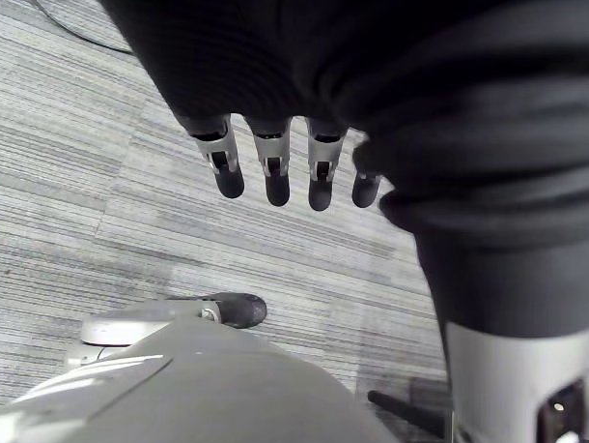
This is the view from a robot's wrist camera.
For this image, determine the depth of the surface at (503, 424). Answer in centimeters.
Estimated at 6.2 cm.
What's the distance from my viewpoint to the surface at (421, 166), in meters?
The surface at (421, 166) sits about 0.063 m away.
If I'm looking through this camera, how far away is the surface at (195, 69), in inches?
3.6 in from the camera.
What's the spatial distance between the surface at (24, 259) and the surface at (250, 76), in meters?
Best guess: 0.649 m.
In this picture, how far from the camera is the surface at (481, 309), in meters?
Looks like 0.062 m.
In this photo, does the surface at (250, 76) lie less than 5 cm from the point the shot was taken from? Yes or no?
no
